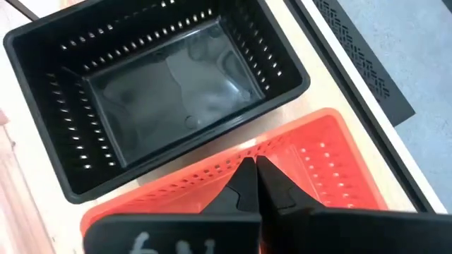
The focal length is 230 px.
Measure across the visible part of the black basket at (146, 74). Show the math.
Real size ≈ 16.4 cm
Edge pixels: (35, 121), (277, 23)
Size in pixels = √((277 - 35)² + (121 - 23)²) = 261 px
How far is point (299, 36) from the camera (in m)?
0.220
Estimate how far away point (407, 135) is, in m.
1.125
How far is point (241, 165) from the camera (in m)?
0.093
